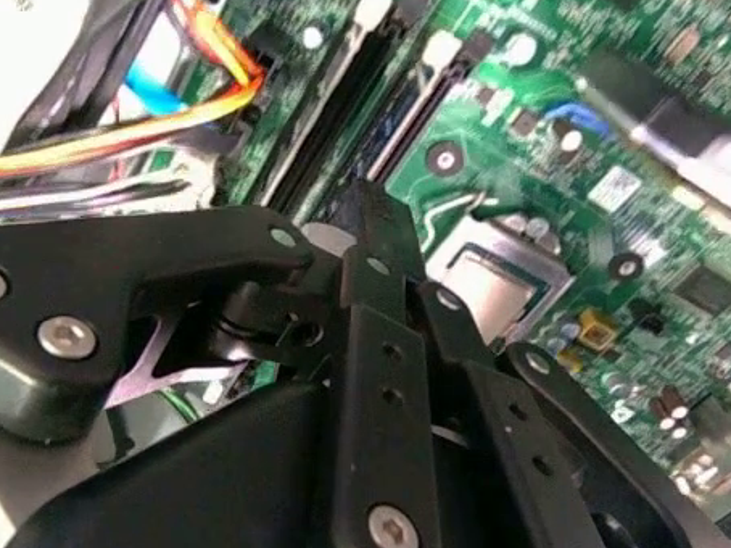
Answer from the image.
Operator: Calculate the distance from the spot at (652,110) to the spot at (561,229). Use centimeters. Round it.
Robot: approx. 9 cm
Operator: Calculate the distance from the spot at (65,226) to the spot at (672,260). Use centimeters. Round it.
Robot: approx. 20 cm
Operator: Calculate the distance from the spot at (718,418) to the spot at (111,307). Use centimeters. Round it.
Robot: approx. 24 cm
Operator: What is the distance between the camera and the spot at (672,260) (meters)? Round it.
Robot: approx. 0.22 m
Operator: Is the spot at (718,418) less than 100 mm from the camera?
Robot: no
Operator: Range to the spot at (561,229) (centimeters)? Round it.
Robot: approx. 21 cm
